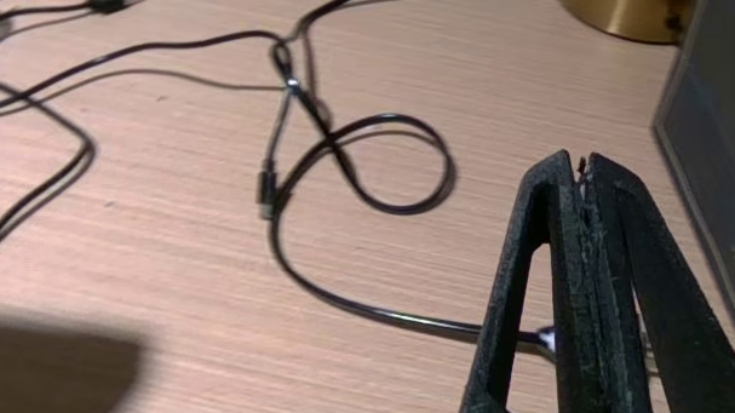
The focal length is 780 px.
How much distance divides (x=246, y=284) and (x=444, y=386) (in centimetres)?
10.1

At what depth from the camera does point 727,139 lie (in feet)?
1.144

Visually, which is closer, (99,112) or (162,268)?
(162,268)

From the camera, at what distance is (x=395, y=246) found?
0.379 m

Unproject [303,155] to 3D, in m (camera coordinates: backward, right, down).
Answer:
(-0.423, -0.031, -0.027)

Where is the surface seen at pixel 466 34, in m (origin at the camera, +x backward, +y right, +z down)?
(-0.506, 0.066, -0.112)

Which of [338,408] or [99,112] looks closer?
[338,408]

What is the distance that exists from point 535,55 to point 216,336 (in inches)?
10.62

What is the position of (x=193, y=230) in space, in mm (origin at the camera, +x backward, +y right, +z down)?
(-385, -78, 11)

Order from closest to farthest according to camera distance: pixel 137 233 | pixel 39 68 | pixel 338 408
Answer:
pixel 338 408, pixel 137 233, pixel 39 68

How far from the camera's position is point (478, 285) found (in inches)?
14.27

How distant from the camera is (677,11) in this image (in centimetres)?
48.8

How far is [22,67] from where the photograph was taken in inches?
18.61

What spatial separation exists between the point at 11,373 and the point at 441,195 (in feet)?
0.658

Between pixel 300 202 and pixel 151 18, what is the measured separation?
0.608 ft

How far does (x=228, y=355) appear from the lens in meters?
0.337

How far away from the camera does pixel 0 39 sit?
49.1cm

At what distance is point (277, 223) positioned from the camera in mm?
389

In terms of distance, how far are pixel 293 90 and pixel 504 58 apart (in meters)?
0.134

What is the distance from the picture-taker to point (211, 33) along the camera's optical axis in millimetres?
500

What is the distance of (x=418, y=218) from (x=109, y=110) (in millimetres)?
178

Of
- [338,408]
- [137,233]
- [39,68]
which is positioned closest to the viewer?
[338,408]

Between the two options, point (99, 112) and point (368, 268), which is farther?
point (99, 112)
